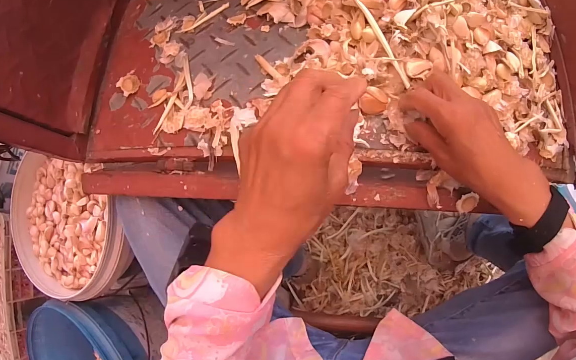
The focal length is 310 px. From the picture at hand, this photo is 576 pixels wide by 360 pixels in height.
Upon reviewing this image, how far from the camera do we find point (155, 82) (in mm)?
333

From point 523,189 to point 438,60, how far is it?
158 millimetres

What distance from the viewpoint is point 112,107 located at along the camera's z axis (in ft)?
1.086

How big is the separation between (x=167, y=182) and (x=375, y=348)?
302 millimetres

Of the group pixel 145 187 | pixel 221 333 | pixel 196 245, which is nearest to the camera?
pixel 221 333

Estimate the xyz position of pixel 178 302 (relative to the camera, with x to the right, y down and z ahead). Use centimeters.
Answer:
(-8.1, 8.7, 20.3)

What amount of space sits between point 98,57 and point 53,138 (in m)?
0.118

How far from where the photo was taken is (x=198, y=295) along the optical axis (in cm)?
19.6

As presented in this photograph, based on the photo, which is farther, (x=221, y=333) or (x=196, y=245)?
(x=196, y=245)

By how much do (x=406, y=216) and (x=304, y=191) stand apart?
0.539 meters

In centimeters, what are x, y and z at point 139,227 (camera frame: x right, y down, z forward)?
(-17.9, 5.3, 33.8)

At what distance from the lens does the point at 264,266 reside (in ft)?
0.626

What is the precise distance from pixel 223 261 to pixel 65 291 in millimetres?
458

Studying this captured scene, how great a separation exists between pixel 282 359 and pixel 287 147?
0.863 feet

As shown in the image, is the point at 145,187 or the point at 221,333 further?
the point at 145,187

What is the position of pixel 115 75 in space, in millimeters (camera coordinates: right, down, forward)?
(-222, -138, 340)

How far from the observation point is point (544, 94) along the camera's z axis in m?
0.275

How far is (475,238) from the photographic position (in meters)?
0.516

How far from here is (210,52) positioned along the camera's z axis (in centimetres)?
33.4

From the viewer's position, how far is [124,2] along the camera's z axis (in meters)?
0.347

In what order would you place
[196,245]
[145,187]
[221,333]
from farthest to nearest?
[145,187] → [196,245] → [221,333]

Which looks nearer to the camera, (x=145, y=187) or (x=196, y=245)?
(x=196, y=245)

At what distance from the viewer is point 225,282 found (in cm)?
19.0
